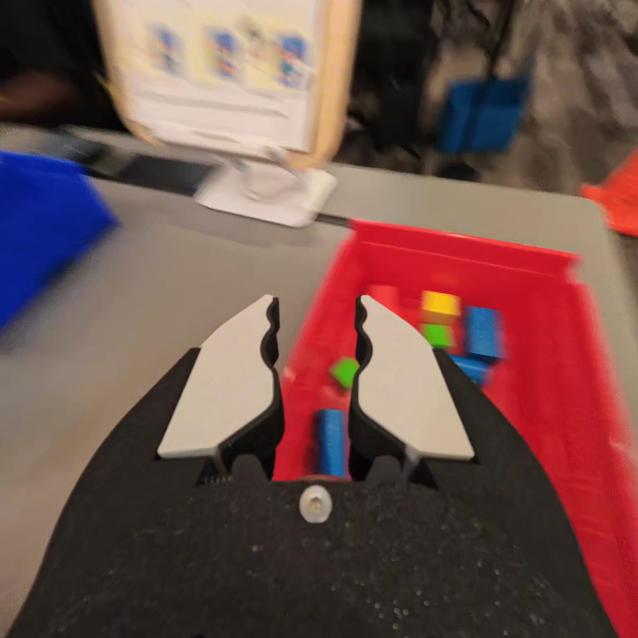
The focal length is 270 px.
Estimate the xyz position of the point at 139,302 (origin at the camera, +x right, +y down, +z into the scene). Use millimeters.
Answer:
(-261, -23, 390)

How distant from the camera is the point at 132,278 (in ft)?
1.369

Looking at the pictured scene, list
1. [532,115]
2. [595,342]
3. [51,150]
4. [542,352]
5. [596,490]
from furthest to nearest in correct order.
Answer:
[532,115], [51,150], [542,352], [595,342], [596,490]

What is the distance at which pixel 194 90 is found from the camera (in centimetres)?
34.7

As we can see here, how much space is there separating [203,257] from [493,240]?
1.299 ft

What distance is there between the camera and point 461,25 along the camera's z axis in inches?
125.54

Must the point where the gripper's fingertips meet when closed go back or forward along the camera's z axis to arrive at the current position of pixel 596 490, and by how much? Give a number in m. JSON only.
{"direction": "forward", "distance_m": 0.023}

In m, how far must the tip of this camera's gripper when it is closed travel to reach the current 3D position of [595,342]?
0.216

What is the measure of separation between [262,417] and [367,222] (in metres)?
0.268

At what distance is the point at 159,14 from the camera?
0.325m

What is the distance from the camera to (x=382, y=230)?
29.3 cm

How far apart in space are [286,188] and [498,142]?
185.8cm

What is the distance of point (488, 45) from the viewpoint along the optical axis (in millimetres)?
2845

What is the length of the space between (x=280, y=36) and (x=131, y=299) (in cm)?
37.9

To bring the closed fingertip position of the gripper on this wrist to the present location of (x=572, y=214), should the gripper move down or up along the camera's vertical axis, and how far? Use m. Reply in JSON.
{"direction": "up", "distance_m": 0.155}

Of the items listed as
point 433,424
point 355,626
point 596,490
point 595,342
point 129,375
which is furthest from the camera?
point 129,375

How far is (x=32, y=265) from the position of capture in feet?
1.281

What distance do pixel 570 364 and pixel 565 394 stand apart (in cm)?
2.4

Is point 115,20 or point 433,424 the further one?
point 115,20

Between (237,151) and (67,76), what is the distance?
1.167 meters

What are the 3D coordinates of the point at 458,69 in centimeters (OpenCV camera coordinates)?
(132.7, -237.1, 254.9)

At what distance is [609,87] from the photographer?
6.966 feet

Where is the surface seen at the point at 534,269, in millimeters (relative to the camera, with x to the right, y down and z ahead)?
(215, -49, 267)

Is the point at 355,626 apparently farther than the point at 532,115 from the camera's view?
No

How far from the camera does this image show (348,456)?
0.834 feet

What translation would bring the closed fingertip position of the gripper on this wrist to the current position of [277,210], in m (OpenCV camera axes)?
(-0.072, -0.183, 0.333)
